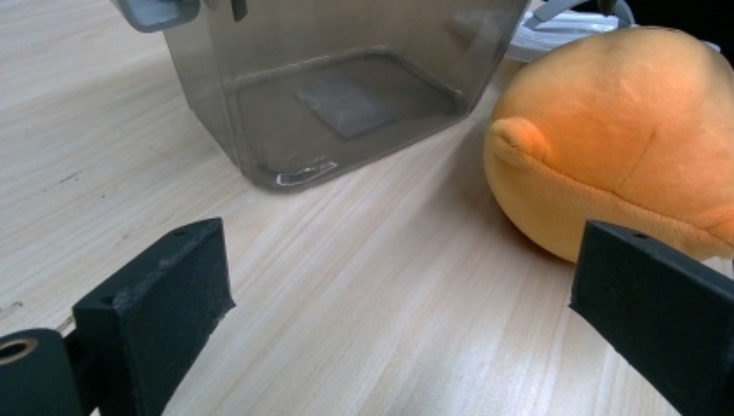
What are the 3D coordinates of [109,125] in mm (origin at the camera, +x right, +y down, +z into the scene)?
(-168, -54, 244)

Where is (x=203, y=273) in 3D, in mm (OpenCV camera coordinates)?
(-35, 14, 80)

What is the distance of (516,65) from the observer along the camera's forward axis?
0.372 m

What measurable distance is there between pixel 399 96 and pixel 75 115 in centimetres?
21.3

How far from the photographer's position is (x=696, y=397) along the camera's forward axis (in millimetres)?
61

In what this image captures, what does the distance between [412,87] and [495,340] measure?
0.145 metres

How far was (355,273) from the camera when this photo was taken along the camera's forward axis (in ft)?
0.634

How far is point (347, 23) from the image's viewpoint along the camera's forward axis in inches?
6.42

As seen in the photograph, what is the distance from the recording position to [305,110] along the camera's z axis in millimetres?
186

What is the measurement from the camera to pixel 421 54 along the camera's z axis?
207mm

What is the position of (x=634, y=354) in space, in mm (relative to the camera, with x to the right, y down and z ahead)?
(53, 29, 74)

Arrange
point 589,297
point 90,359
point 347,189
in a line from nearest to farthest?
point 90,359
point 589,297
point 347,189

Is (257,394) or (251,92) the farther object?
(251,92)

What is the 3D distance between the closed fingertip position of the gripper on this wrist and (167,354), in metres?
0.067

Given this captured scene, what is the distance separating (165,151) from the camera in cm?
23.4

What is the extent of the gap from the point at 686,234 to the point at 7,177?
1.080ft

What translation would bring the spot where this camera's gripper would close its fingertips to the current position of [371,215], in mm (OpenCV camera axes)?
(-7, -3, 106)

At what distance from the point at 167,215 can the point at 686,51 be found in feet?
0.853

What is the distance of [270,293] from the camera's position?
0.180 metres

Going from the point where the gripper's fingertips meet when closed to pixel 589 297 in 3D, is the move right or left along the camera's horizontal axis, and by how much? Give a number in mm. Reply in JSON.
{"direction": "right", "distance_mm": 41}

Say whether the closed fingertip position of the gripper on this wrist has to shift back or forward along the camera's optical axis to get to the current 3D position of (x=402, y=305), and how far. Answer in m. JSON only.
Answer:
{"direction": "forward", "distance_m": 0.070}

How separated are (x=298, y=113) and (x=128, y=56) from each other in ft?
0.687

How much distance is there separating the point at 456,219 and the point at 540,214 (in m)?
0.059

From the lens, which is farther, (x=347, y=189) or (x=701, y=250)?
(x=347, y=189)

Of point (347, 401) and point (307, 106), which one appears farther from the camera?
point (307, 106)

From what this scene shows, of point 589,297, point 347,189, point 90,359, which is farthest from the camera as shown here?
point 347,189

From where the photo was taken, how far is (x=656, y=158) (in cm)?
14.4
